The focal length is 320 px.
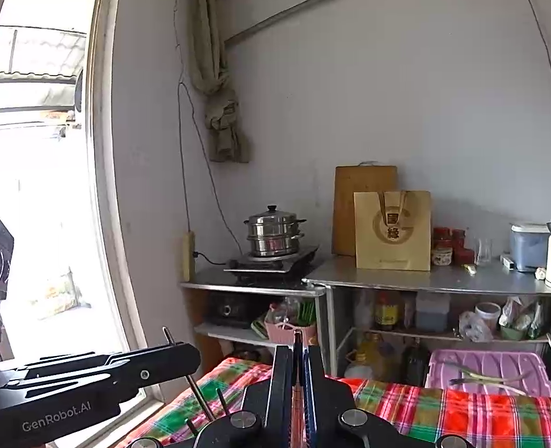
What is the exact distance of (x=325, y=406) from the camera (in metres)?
0.078

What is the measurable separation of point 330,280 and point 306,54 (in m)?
1.210

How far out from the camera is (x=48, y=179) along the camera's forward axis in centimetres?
279.8

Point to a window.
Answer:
(12, 162)

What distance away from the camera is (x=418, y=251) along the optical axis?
117.3 centimetres

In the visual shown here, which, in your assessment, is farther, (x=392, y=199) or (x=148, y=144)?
(x=148, y=144)

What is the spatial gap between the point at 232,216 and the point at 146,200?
570mm

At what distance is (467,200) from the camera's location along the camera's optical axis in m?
1.272

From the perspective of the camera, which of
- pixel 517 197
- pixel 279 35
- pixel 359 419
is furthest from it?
pixel 279 35

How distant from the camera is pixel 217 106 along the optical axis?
1.661 m

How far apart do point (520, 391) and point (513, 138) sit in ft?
3.558

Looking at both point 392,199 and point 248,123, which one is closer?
point 392,199

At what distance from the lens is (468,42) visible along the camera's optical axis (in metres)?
1.151

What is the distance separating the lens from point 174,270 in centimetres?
146.3

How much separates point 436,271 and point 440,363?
0.399 m

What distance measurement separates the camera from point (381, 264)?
1244 millimetres

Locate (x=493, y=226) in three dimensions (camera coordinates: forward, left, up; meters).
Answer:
(1.218, -0.992, 0.028)

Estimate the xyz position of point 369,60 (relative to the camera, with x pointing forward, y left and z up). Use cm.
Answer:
(141.5, -45.3, 84.5)
